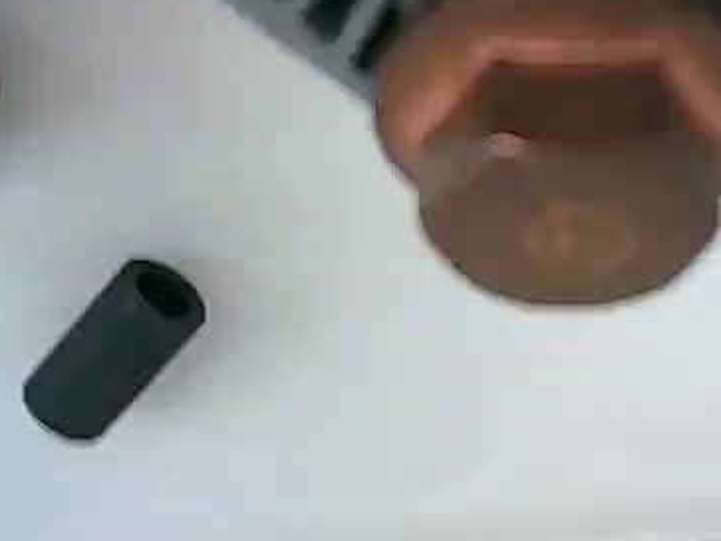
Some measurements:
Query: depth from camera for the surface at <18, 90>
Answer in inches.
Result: The depth is 10.3 inches.
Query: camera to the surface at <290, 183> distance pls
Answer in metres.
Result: Somewhere near 0.261 metres.
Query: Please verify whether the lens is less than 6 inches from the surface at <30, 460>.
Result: No.
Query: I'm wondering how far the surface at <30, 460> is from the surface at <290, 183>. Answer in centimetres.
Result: That's roughly 11.8 centimetres.
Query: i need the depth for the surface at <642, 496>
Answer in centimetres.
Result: That's 26.7 centimetres.
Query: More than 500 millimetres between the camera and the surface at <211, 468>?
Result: No.
